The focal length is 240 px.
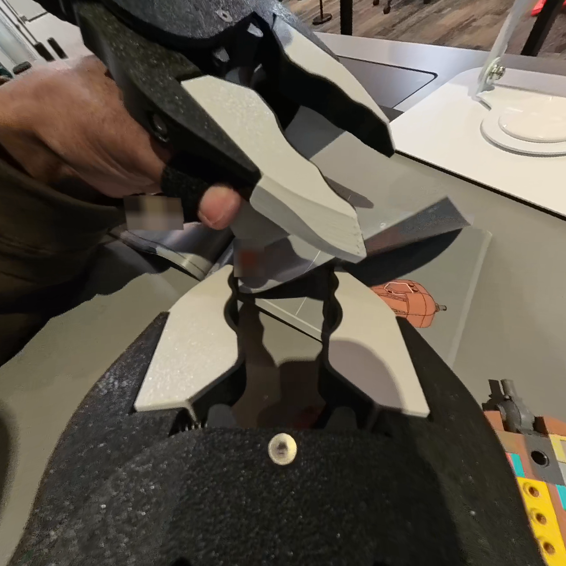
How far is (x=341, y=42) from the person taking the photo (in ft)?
1.33

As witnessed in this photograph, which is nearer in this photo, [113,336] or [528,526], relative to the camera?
[528,526]

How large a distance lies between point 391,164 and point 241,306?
0.20 meters

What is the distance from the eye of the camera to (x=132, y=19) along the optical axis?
0.244ft

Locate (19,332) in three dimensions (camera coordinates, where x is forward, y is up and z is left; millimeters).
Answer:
(215, -45, 239)

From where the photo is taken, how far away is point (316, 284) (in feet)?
0.58

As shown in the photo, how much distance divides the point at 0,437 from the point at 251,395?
0.20 m

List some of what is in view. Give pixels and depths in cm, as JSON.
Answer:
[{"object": "raised page", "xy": [413, 223], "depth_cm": 12.5}]

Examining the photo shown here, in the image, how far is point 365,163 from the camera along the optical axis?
0.794ft

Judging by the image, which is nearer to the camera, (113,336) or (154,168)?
(154,168)

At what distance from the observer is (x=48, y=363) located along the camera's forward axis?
0.684ft

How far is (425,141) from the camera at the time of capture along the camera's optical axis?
23.3cm

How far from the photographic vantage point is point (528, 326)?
140 mm

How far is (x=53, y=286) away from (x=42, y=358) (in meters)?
0.07

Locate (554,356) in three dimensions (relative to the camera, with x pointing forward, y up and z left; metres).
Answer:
(0.130, -0.040, -0.148)

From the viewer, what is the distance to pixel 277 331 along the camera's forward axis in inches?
6.88

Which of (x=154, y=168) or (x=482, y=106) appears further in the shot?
(x=482, y=106)

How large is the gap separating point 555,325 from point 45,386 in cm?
36.5
